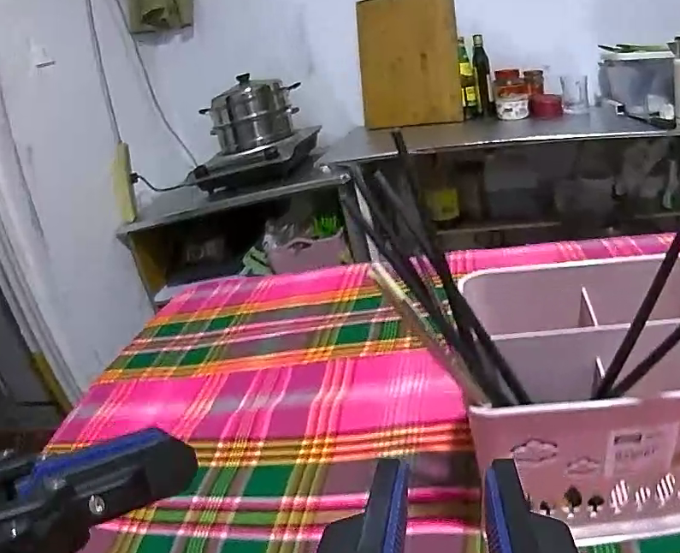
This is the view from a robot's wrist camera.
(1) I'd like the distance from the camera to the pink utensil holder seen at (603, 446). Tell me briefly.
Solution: Looks like 22.8cm.
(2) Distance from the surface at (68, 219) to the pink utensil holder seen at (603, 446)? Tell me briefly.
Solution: They're about 143.1cm apart.
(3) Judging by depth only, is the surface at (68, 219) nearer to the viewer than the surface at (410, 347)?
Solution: No.
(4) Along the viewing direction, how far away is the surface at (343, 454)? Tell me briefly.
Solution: The camera is 39.2cm from the surface at (343, 454).
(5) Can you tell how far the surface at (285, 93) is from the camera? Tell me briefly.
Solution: The surface at (285, 93) sits about 149.9cm away.
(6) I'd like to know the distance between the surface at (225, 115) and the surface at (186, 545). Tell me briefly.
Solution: roughly 133.1cm
